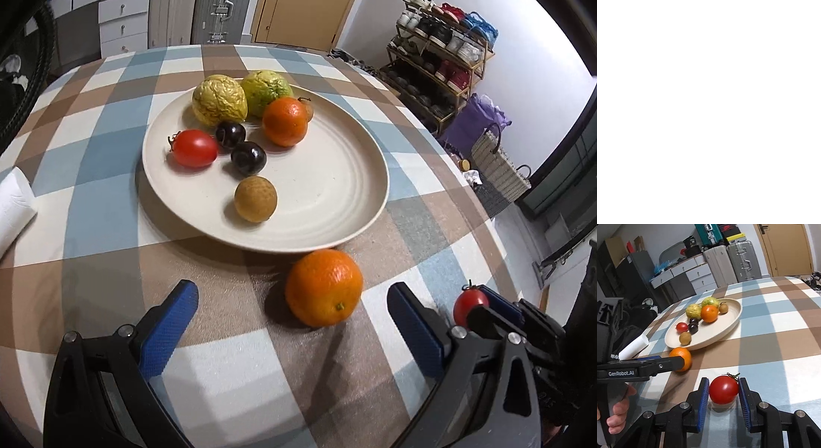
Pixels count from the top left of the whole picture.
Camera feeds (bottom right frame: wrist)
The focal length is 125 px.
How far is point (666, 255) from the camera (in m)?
1.57
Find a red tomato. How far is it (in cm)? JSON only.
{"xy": [723, 390], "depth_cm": 11.1}
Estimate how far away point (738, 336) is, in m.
0.23
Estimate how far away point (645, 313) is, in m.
0.77
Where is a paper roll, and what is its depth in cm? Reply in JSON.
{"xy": [634, 347], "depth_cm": 34.0}
